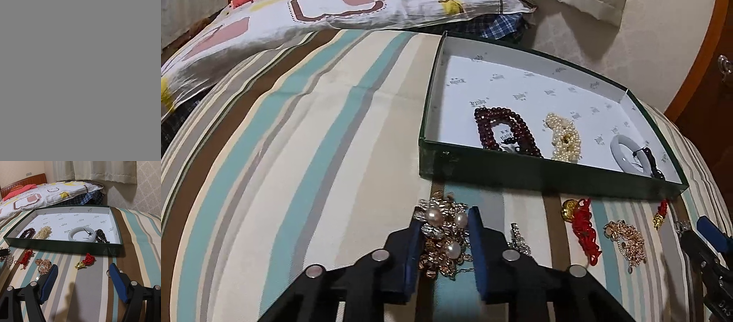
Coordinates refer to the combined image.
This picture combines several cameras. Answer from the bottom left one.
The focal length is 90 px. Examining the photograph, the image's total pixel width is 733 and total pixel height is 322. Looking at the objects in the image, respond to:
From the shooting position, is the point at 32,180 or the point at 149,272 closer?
the point at 149,272

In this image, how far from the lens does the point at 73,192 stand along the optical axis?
2.392ft

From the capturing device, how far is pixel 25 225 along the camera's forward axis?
31.1cm

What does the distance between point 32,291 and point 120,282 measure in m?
0.079

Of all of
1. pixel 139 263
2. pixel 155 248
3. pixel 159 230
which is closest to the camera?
pixel 139 263

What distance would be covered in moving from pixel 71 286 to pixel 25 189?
2.266m

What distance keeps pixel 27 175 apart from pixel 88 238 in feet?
9.385

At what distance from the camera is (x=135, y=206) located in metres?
0.679

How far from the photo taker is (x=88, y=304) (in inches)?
4.35

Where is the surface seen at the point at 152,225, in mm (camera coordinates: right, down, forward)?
(273, -63, 258)

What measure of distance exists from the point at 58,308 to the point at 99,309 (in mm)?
63

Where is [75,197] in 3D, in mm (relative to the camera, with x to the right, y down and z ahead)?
(-45, -410, 771)

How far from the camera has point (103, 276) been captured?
0.481 ft

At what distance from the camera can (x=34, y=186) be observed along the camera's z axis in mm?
1655

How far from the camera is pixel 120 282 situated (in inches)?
2.72

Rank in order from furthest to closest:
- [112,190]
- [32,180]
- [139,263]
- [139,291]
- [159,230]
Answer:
[32,180], [112,190], [159,230], [139,263], [139,291]

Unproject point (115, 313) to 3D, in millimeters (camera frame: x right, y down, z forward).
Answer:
(50, 107, 93)

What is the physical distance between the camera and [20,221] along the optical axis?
0.281 meters

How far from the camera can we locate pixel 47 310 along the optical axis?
10.3cm

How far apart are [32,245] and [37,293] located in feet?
0.519

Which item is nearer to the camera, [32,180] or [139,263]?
[139,263]

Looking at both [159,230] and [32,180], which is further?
[32,180]

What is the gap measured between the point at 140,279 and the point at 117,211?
0.947 feet
